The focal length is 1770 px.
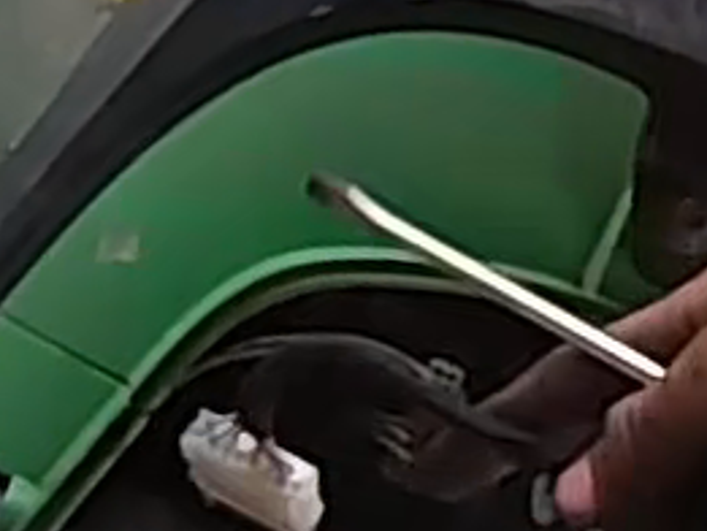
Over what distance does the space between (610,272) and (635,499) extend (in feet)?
0.380

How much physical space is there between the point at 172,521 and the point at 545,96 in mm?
163

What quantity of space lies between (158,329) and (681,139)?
6.40 inches

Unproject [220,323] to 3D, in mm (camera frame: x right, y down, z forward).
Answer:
(-37, 16, 499)

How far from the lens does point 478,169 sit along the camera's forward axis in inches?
20.48

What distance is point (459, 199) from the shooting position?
1.714 ft

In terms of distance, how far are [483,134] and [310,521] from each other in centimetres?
12.2

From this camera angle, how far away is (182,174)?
531mm

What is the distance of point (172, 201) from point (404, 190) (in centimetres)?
7.0

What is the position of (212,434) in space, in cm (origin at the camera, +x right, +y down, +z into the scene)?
(-3.8, 4.6, 48.5)

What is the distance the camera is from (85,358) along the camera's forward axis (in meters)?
0.529

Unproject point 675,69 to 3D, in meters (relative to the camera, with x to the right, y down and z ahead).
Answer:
(0.084, -0.051, 0.464)

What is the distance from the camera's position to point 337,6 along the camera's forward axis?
0.458 metres

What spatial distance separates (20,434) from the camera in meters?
0.527

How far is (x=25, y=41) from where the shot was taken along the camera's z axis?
4.443 ft

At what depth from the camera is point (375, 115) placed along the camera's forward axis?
0.522 metres

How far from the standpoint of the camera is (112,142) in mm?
465
